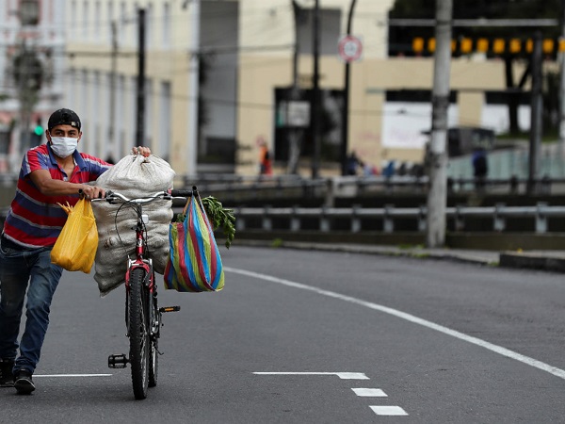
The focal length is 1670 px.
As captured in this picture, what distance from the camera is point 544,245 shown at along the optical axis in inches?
1110

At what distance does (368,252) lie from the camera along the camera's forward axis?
3005 cm

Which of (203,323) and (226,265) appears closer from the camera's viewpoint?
(203,323)

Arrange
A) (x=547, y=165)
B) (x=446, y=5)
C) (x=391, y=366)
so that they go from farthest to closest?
(x=547, y=165) → (x=446, y=5) → (x=391, y=366)

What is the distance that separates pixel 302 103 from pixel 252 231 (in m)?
13.6

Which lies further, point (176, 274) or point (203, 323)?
point (203, 323)

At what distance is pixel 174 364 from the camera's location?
1166 cm

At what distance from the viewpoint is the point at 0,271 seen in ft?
33.2

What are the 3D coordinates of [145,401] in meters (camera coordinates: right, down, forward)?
(-0.79, 1.09, 9.64)

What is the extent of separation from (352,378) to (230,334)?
10.6 feet

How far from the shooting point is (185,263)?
32.2 ft

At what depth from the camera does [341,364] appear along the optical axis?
11.6 meters

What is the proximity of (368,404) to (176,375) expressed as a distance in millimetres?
1872

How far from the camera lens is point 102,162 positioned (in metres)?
10.3

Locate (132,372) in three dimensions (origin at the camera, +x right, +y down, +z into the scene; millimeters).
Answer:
(-845, 904, 9422)

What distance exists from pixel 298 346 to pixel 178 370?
69.1 inches

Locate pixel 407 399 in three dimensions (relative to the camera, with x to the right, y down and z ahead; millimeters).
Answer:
(731, 1095, 9805)

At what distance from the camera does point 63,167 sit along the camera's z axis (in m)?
10.1

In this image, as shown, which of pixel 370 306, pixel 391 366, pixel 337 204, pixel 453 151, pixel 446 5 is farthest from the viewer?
pixel 453 151

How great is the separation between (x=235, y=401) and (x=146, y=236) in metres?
1.09

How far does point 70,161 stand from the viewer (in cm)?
1017

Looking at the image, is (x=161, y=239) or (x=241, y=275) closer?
(x=161, y=239)

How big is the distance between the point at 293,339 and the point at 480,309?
3.57 metres
